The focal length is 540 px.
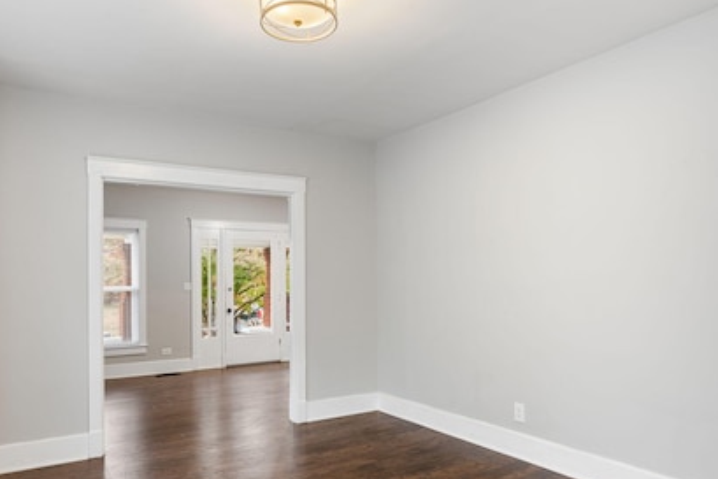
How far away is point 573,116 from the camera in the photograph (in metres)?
3.56

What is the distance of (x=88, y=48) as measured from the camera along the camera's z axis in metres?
3.20

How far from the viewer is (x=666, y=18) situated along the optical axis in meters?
2.99

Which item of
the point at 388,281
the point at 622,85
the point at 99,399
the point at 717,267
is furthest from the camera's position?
the point at 388,281

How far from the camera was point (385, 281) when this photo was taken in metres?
5.23

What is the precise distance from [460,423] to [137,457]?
2.52 metres

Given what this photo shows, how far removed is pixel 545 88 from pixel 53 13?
297 centimetres

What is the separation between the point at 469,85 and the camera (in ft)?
12.8

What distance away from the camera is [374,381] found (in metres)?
5.23

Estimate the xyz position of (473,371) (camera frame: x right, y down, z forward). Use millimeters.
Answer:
(906, 1059, 4219)

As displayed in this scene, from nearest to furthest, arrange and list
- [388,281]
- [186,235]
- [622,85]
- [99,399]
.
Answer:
[622,85] → [99,399] → [388,281] → [186,235]

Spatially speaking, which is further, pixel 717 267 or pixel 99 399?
pixel 99 399

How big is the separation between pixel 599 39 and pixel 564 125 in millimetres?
563

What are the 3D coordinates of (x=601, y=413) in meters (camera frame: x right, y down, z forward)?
(1.50, 1.09, 3.28)

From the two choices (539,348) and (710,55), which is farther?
(539,348)

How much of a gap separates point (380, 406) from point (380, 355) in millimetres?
498

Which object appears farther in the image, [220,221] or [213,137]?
[220,221]

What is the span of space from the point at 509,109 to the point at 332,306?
7.60 ft

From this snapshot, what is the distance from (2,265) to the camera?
144 inches

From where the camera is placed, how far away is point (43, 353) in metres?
3.74

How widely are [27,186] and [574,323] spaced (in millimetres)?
3862

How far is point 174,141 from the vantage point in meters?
4.37

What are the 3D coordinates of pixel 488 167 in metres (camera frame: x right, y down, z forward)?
(0.99, -0.53, 4.18)
